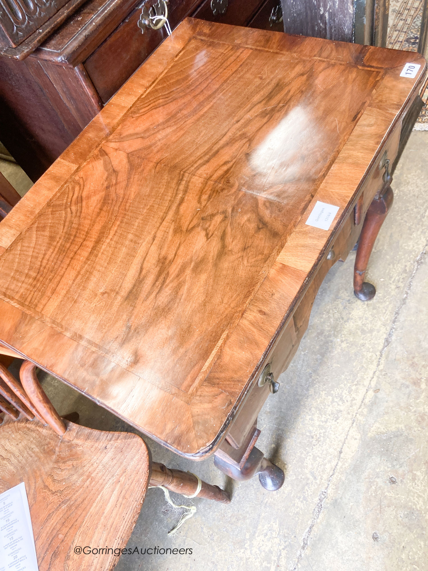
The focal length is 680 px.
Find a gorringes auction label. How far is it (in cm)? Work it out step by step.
Position in the image: (322, 215)
Endpoints: (309, 225), (338, 206)
Span in pixels = sqrt((338 - 309)^2 + (225 - 206)^2) = 35 px
True span ≈ 6.5 cm
Depth = focal length * true span / span in pixels = 680 * 6.5 / 35 = 126.3 cm
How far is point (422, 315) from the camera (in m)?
1.88
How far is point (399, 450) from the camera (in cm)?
171.4
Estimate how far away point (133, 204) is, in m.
1.35
